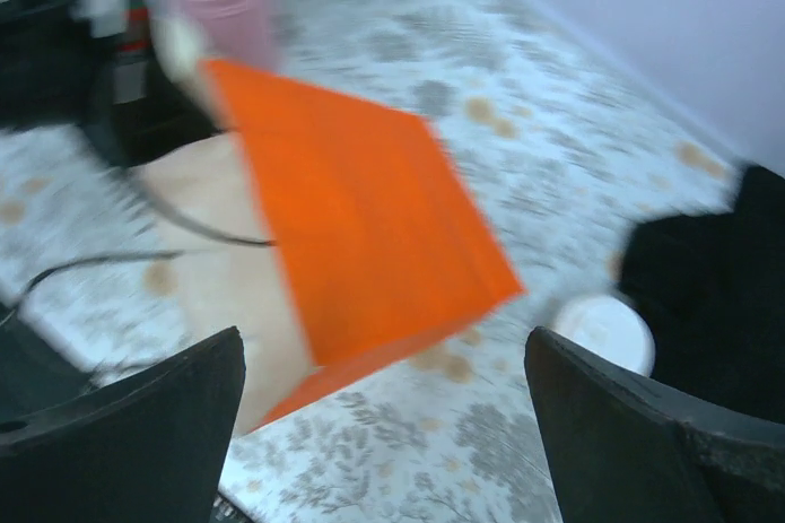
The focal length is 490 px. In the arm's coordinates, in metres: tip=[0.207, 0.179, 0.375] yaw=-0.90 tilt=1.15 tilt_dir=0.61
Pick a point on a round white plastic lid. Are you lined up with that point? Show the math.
Round white plastic lid: pixel (595, 321)
Spot straight below the gripper: (344, 389)
Offset right in the image: about 0.221 m
Offset up in the image: about 0.055 m
Image right, in the arm's axes = (cos(yaw), sin(yaw)) = (cos(-0.90), sin(-0.90)) = (0.622, -0.783)
Image up, in the arm's axes = (-sin(yaw), cos(yaw)) = (0.783, 0.622)
Move = offset right * image right + offset up * image up = 0.221 * (0.622, -0.783) + 0.055 * (0.783, 0.622) = (0.181, -0.139) m
Target = tip + move = (0.207, 0.179) + (0.181, -0.139) = (0.388, 0.040) m
Length of the move = sqrt(0.181^2 + (-0.139)^2) = 0.228 m
Lined up (within 0.02 m)? 0.228 >= 0.02, so no
